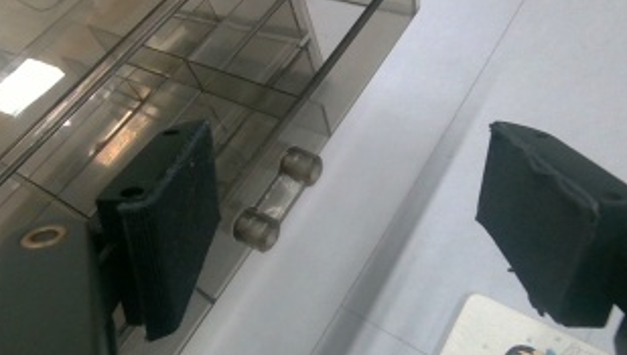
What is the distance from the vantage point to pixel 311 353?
0.612 feet

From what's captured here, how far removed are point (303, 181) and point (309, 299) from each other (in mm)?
83

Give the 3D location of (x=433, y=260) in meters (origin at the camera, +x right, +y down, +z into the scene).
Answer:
(0.054, 0.038, 0.197)

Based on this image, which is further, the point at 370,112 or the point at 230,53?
the point at 370,112

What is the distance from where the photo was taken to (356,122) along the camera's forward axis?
10.07 inches

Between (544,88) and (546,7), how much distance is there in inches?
2.75

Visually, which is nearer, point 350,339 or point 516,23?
point 350,339

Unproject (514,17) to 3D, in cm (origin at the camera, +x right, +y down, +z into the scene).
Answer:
(12.5, -9.9, 27.3)

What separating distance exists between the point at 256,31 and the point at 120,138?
87 millimetres

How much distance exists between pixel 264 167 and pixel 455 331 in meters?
0.105

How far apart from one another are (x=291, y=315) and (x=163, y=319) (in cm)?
12.4

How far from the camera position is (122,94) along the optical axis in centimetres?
17.0

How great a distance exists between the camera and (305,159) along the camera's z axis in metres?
0.139

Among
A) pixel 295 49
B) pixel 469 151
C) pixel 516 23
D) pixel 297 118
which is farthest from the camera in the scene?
pixel 516 23

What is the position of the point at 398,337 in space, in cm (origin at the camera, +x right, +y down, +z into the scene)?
(3.6, 6.7, 18.2)

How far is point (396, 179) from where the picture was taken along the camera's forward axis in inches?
8.92

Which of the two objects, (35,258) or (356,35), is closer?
(35,258)

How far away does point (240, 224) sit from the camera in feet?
0.410

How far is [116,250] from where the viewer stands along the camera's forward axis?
77mm

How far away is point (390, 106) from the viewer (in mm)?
256

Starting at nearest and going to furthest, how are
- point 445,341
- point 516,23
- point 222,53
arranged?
1. point 445,341
2. point 222,53
3. point 516,23

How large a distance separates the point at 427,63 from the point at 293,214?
4.89 inches

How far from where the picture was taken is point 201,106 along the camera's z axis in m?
0.202
